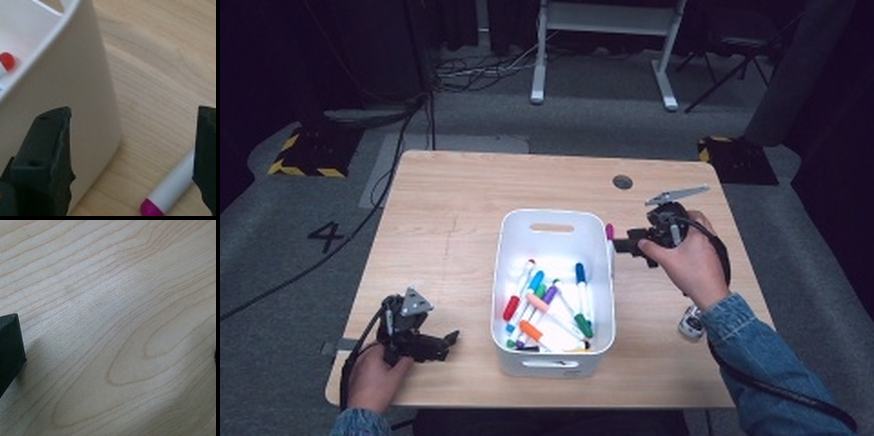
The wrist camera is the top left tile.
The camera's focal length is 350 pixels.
The camera's distance to the spot at (143,37) comes out to 27.8 cm.
For the spot at (129,134) versus the spot at (162,197), closer to the camera is the spot at (162,197).
Measured point to point, the spot at (140,167) and the spot at (129,134) are 2.5 cm apart.
The camera's distance to the spot at (170,196) comes out to 20.9 cm.
The camera depth at the spot at (145,207) is 20.9 cm.
The spot at (170,196) and the spot at (162,197) sit about 0.5 cm from each other.
